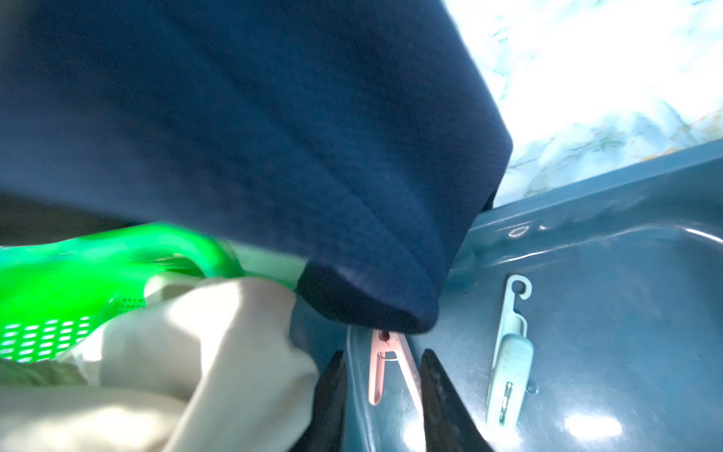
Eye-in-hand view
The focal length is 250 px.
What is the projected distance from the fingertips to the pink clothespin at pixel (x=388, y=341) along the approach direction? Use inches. 1.9
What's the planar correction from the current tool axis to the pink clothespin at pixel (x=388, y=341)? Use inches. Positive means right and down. 0.3, 1.8
